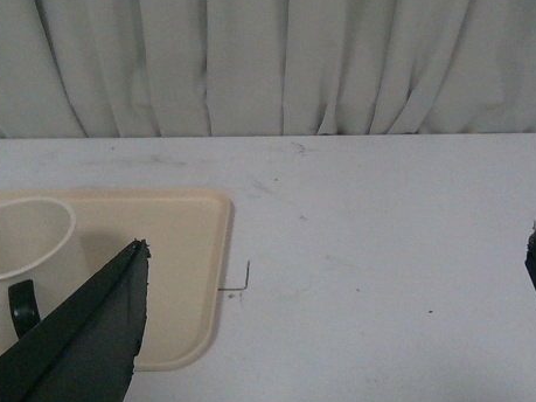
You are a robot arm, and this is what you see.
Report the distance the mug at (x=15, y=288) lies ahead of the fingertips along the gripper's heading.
151 millimetres
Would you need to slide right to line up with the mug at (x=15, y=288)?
No
